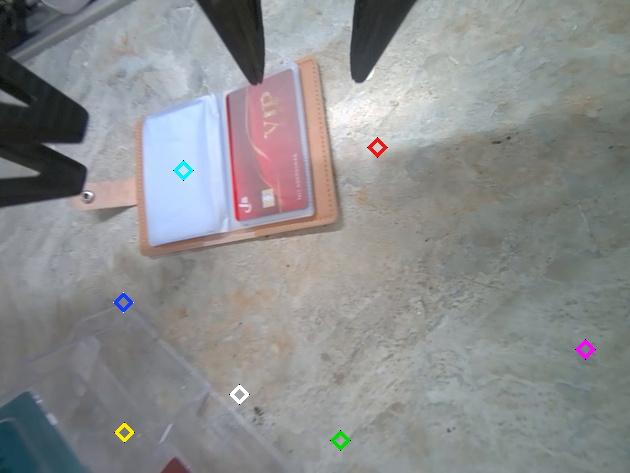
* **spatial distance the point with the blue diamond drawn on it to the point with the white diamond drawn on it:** 12.2 centimeters
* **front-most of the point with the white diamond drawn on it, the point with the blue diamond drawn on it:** The point with the white diamond drawn on it
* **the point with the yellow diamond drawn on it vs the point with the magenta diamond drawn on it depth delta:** 7.9 centimeters
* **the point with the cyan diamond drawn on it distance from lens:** 19.8 centimeters
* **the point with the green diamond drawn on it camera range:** 16.5 centimeters
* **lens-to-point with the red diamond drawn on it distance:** 16.1 centimeters
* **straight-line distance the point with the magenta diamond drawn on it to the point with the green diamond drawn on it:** 13.4 centimeters
